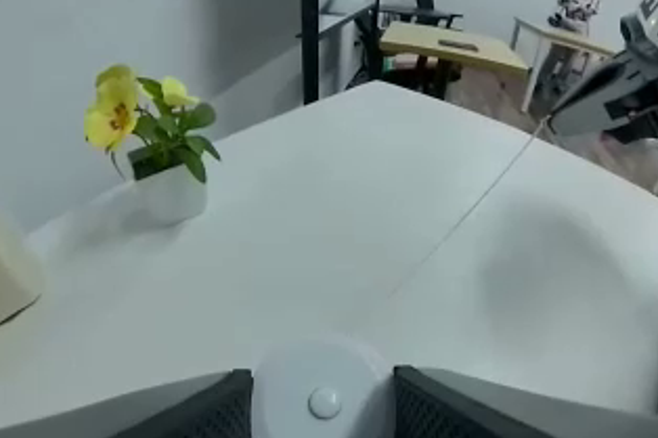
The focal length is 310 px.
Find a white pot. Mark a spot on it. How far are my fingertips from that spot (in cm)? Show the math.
Where the fingertips would meet: at (339, 355), depth ~ 11.0 cm
White pot: at (172, 195), depth ~ 28.9 cm
Forward = object depth - fingertip depth = 28.9 - 11.0 = 17.9 cm
Right of the fingertips ~ -14.9 cm
Down from the fingertips ~ -6.8 cm
Straight-line distance = sqrt(forward**2 + right**2 + down**2) = sqrt(17.9**2 + (-14.9)**2 + (-6.8)**2) = 24.3 cm
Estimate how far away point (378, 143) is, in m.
0.444
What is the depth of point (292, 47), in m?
1.320
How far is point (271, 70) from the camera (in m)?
1.191
